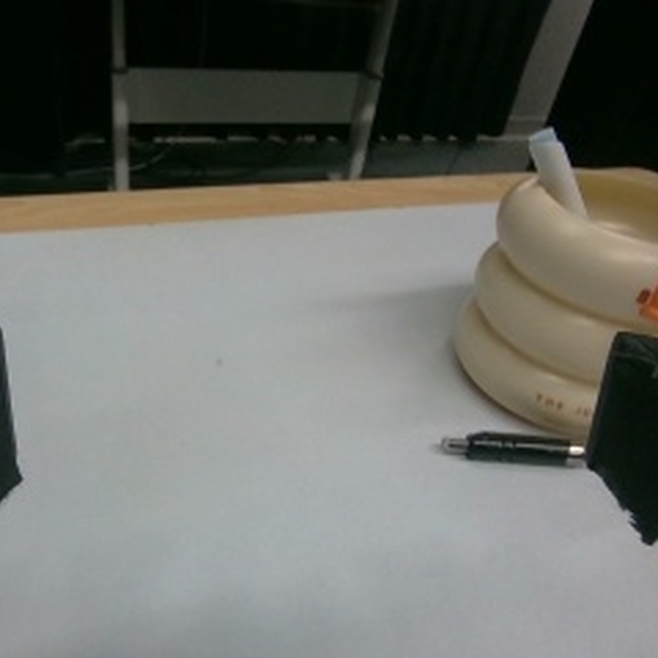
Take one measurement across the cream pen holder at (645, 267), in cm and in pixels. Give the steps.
True span ≈ 12.9 cm
Edges: (535, 423), (654, 185)
Span in pixels = sqrt((654 - 535)^2 + (423 - 185)^2) = 266 px
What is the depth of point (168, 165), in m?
1.973
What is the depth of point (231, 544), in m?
0.218
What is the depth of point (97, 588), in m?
0.199
